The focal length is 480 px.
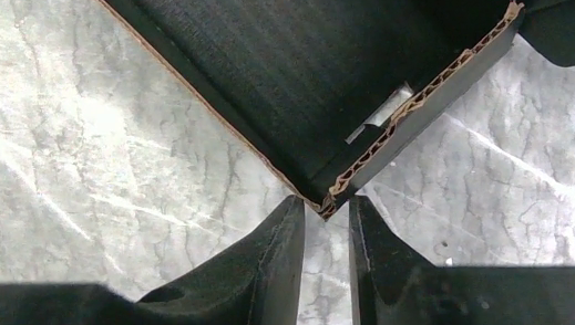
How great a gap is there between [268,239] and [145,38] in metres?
0.077

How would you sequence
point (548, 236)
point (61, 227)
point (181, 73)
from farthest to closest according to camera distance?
1. point (548, 236)
2. point (61, 227)
3. point (181, 73)

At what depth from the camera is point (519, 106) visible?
0.176 meters

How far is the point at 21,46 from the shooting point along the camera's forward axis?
15.6 cm

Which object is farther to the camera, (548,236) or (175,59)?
(548,236)

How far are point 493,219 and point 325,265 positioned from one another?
2.75 inches

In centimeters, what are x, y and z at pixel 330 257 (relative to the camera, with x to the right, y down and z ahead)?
(1.7, 3.5, 18.1)

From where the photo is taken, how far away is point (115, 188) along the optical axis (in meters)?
0.168

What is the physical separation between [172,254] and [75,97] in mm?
61

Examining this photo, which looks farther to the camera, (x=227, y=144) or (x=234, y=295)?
(x=227, y=144)

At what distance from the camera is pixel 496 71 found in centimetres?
17.2

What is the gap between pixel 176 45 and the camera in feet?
0.493

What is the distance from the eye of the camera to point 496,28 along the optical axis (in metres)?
0.128

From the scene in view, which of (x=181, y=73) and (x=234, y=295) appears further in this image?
(x=181, y=73)

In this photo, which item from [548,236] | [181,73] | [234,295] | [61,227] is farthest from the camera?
[548,236]

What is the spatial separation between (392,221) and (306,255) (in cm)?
3.5

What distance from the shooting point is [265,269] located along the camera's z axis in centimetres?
8.9

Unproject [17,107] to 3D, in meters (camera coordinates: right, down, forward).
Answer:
(-0.084, -0.017, 0.160)

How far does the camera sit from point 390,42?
6.17 inches

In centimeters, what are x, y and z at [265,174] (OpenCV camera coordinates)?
(-0.7, 0.4, 17.2)

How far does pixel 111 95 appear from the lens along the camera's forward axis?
162 millimetres

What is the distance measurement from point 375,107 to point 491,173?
0.192 feet

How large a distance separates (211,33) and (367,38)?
5.0cm
